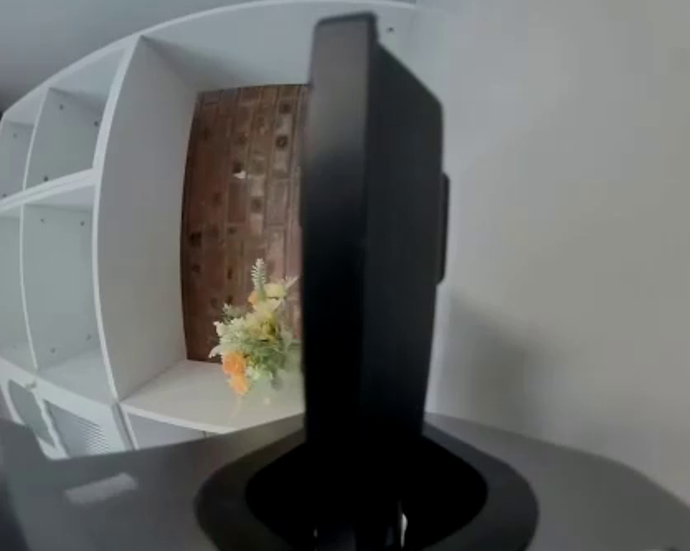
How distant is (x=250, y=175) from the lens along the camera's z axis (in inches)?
24.31

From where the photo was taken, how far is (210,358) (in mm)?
653

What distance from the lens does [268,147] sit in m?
0.61

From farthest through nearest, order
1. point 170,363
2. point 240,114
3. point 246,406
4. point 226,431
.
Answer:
1. point 240,114
2. point 170,363
3. point 246,406
4. point 226,431

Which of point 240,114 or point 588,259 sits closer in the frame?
point 588,259

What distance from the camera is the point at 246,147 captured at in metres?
0.61

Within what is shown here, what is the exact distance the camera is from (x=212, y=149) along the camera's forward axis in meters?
0.61

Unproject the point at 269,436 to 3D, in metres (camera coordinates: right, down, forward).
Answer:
(-0.026, 0.052, 0.073)

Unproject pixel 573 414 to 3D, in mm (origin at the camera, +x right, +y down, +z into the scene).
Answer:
(143, 88, 107)

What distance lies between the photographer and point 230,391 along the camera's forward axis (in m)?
0.44

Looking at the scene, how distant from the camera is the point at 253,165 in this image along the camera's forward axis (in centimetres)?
61.5

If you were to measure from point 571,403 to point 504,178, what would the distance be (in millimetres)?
185

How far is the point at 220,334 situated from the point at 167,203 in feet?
1.11

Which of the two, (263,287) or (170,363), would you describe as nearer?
(263,287)

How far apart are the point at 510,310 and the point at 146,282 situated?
0.61 meters

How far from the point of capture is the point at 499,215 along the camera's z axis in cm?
19.6

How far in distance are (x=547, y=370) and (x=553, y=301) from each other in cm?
5.0

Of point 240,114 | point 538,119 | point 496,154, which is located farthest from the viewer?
point 240,114

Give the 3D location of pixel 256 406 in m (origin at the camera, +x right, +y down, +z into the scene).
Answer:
(-0.158, 0.226, 0.399)

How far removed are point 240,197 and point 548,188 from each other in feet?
2.13

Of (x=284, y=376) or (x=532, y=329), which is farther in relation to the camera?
(x=284, y=376)

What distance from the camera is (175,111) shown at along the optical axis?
1.529 feet

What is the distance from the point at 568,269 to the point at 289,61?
0.60m
